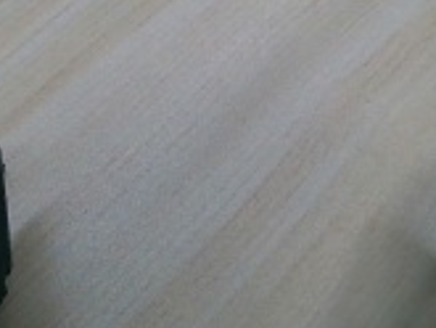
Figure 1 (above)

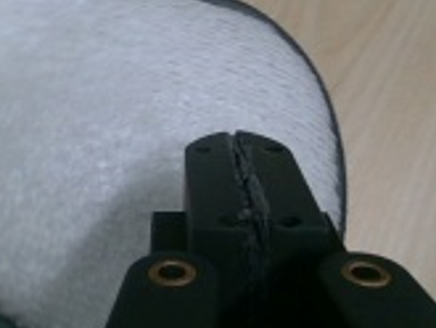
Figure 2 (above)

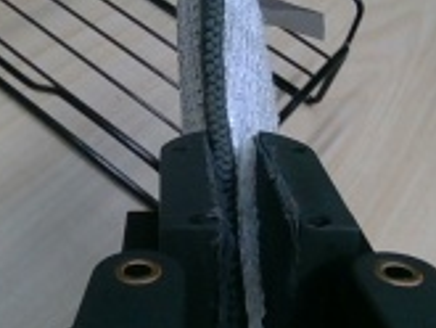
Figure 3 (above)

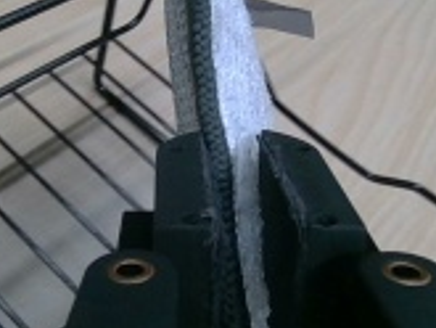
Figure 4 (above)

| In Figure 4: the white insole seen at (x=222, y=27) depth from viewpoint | 0.139 meters |
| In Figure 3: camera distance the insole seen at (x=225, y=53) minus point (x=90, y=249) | -0.098 meters |
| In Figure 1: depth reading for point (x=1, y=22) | 0.125 meters |
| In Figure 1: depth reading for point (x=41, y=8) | 0.127 meters |
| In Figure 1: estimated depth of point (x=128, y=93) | 0.118 meters |
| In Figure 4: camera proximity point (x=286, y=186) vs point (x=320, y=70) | Point (x=286, y=186) |
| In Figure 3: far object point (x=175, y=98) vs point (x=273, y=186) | Point (x=175, y=98) |
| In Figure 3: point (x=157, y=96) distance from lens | 0.281 meters |
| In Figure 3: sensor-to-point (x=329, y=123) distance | 0.299 meters |
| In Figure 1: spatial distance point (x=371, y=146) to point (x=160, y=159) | 0.042 meters |
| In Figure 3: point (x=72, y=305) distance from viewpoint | 0.213 meters |
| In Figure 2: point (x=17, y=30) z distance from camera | 0.134 meters |
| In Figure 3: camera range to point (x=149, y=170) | 0.255 meters |
